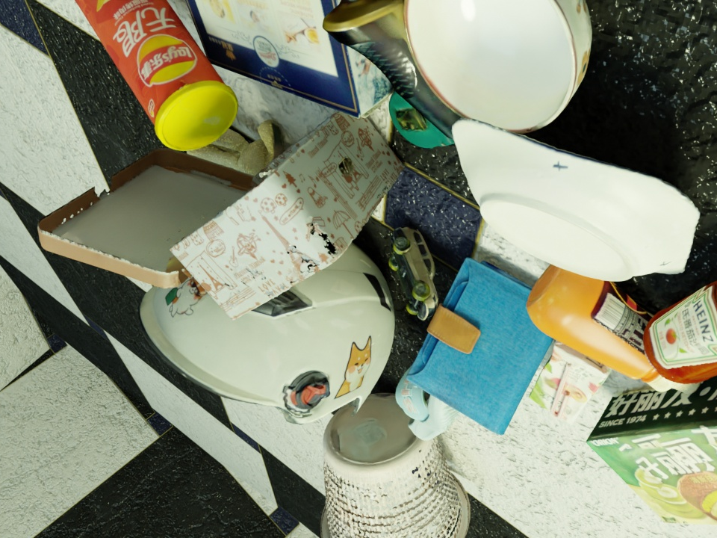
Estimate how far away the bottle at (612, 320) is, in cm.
54.2
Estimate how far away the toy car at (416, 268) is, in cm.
65.5
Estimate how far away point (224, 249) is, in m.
0.524
